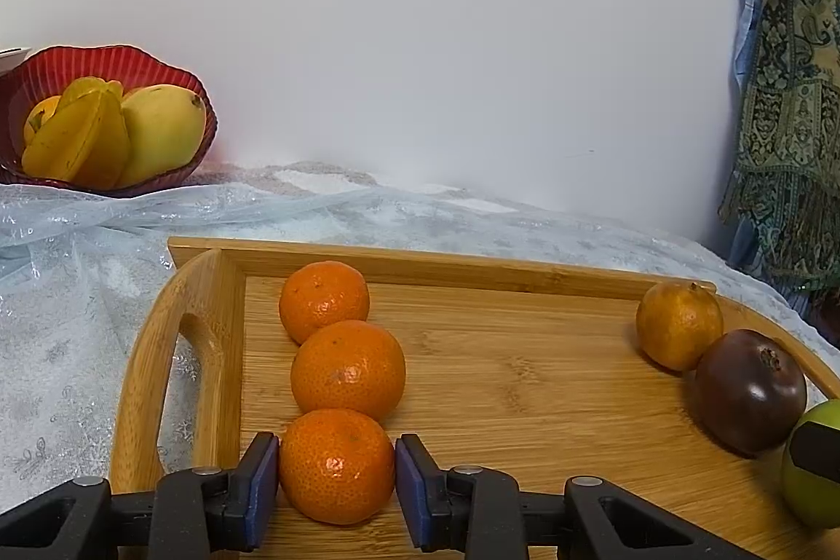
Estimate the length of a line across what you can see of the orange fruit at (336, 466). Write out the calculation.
True size ≈ 3.6 cm
Endpoints: (336, 408), (336, 524)
Size in the image = 524 - 408 = 116 px
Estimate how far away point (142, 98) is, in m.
0.390
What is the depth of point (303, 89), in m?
0.571
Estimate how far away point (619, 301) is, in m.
0.328
